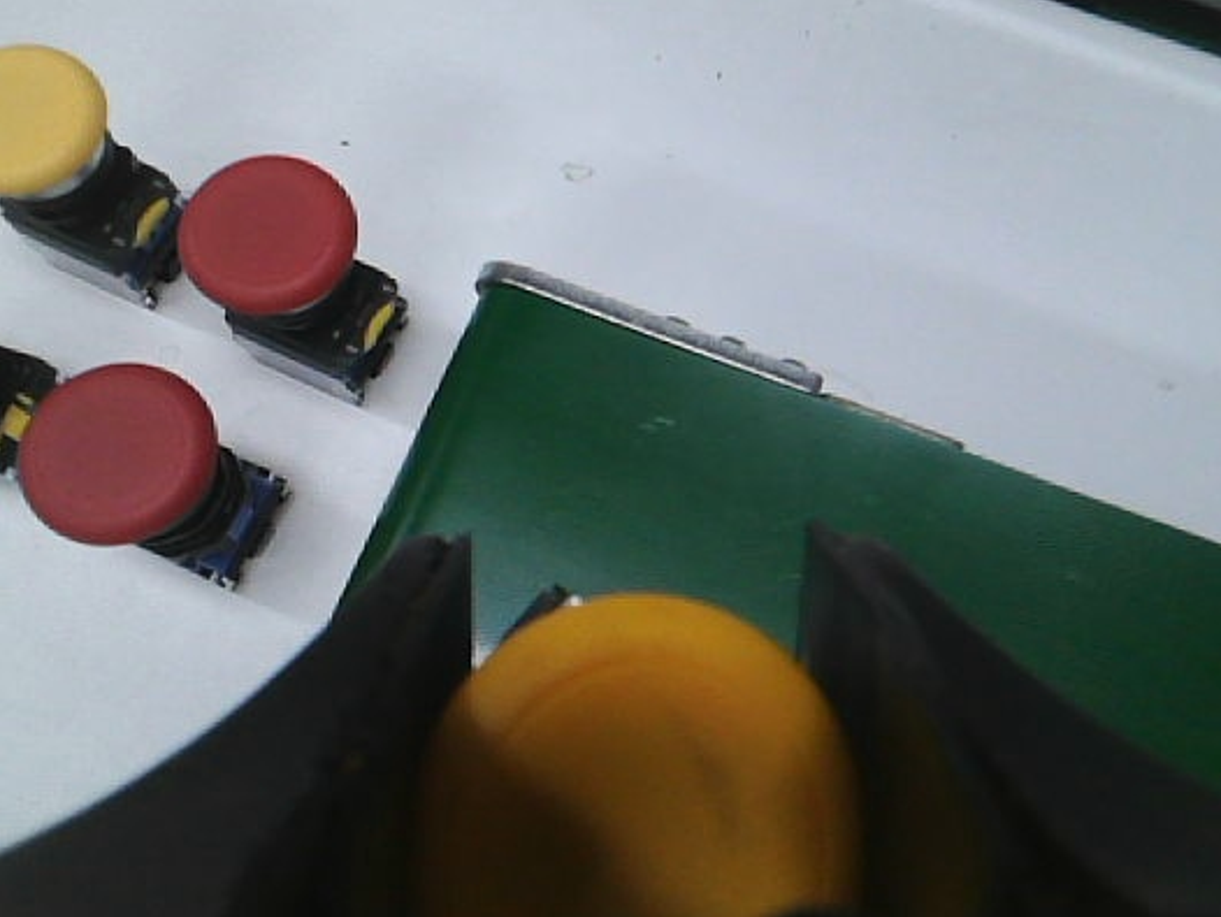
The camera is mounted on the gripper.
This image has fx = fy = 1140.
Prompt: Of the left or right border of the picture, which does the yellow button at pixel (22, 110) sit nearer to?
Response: left

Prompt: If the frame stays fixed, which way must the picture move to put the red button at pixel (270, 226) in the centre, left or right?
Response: right

